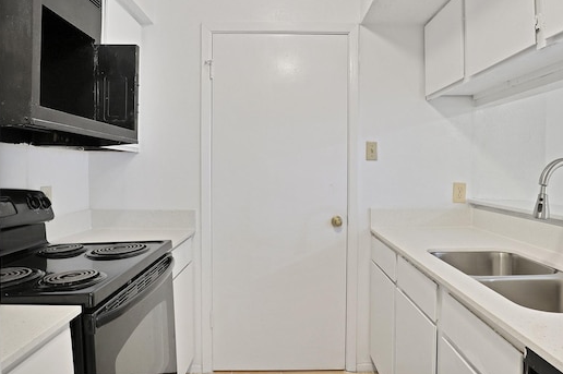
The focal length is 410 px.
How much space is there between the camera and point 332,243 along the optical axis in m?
2.42

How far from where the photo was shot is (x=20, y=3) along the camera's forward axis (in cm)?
98

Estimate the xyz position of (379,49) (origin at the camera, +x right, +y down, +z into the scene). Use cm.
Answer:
(58, -82, 238)

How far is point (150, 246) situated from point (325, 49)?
4.84ft

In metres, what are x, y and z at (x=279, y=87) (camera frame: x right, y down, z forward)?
(-0.01, -0.58, 2.37)

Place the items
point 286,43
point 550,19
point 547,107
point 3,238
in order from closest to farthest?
1. point 550,19
2. point 3,238
3. point 547,107
4. point 286,43

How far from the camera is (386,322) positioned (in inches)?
81.0

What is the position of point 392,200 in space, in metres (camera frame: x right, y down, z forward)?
(0.66, 0.08, 2.42)

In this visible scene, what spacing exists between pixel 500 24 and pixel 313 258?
1523 millimetres

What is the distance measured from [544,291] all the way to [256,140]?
1574mm

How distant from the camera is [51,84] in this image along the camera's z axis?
5.21 feet

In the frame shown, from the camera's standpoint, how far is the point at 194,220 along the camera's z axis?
7.85 ft

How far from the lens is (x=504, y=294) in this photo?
4.53 feet

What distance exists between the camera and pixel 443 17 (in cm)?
206

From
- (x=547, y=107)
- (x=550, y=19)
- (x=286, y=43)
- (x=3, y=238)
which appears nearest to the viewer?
(x=550, y=19)

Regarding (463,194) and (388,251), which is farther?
(463,194)

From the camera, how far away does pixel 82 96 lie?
1.68 m

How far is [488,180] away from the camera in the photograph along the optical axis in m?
2.32

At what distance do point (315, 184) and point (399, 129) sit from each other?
60 centimetres

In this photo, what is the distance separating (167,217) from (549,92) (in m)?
2.07

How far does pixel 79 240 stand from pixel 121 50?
3.22 ft

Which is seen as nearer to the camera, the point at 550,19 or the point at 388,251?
the point at 550,19

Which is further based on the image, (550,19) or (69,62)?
(69,62)
